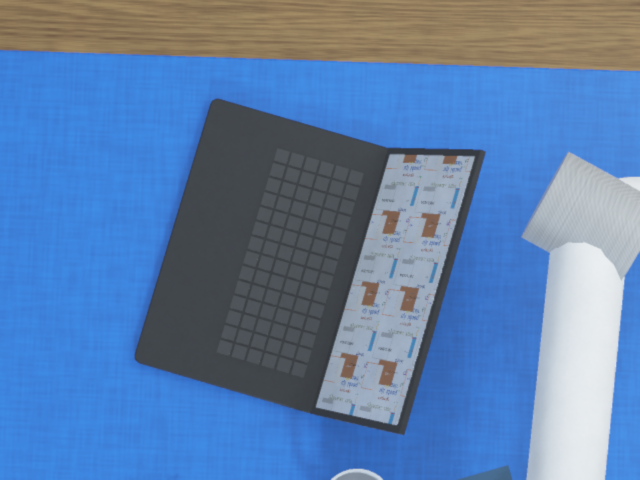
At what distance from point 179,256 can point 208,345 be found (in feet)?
0.379

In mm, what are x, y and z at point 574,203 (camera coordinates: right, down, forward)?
(275, -39, 2512)

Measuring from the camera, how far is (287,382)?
2.844m

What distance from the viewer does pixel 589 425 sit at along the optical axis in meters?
2.483

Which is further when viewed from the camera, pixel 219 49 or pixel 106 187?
pixel 219 49

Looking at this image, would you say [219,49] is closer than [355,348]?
No

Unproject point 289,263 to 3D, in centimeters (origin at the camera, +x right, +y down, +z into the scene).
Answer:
(-3.7, 2.9, 286.0)

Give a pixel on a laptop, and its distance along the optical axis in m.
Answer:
(308, 266), 2.860 m

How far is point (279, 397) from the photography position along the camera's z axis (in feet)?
9.323

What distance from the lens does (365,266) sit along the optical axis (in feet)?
9.298

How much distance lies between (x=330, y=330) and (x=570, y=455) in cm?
47.0

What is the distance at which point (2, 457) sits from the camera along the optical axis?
284.4 centimetres

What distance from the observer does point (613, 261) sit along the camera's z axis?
251.7 cm

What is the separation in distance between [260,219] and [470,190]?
1.001ft

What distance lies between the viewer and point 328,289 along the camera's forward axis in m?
2.857

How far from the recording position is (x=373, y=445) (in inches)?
112.12

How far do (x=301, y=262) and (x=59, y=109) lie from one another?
0.357m
